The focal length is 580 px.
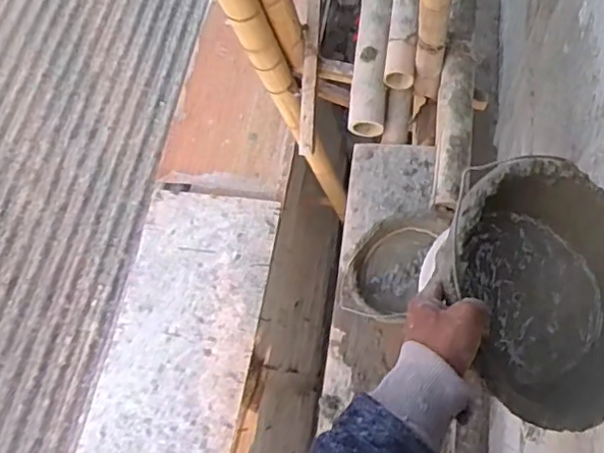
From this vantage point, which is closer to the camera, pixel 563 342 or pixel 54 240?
pixel 563 342

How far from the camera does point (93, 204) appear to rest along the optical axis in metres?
2.445

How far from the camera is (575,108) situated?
5.028ft

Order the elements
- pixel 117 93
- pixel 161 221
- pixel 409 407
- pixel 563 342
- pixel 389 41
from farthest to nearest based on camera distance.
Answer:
pixel 117 93, pixel 161 221, pixel 389 41, pixel 563 342, pixel 409 407

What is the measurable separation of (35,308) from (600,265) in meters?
2.150

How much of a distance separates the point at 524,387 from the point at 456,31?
1.048m

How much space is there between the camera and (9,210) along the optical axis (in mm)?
2468

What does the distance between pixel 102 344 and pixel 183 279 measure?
0.325 meters

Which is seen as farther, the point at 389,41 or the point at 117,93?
the point at 117,93

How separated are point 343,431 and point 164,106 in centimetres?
228.2

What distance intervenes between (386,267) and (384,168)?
0.974 feet

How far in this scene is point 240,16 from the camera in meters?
1.307

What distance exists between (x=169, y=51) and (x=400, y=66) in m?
1.476

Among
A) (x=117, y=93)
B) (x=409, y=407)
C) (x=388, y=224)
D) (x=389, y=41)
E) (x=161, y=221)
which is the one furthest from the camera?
(x=117, y=93)

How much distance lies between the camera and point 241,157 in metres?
2.393

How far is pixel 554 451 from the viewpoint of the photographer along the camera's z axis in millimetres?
1565

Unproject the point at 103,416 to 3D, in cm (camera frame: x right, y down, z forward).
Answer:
(-60.1, 59.9, 211.5)

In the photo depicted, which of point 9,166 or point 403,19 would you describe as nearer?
point 403,19

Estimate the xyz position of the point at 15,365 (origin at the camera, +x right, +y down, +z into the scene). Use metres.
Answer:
(-0.912, 0.450, 2.253)

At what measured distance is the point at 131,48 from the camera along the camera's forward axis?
2.652 metres

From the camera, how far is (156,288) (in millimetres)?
2261

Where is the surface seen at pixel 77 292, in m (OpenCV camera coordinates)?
(-0.756, 0.221, 2.317)

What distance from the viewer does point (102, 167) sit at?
2495 millimetres
